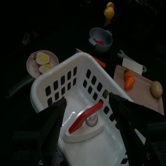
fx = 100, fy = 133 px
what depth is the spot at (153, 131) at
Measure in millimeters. Estimated at 72 mm.
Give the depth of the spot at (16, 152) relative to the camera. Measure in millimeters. Its depth is about 68 mm.
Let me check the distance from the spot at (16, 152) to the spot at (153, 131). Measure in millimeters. Estimated: 97 mm.
